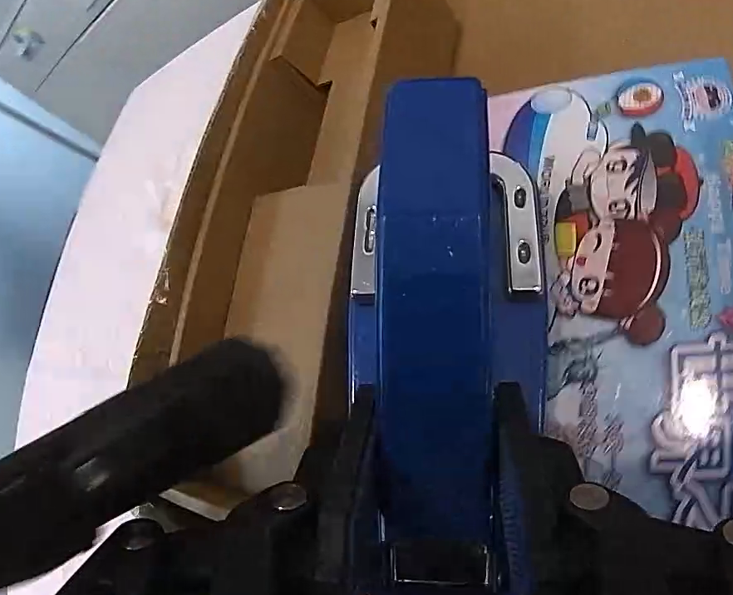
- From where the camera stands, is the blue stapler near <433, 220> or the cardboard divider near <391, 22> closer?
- the blue stapler
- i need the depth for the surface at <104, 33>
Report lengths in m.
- 0.765 m
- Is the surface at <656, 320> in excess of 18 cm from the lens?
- no
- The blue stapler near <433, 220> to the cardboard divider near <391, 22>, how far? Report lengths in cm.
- 10.7 cm
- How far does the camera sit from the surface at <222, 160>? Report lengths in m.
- 0.193 m
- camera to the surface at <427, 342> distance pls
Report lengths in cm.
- 11.6 cm
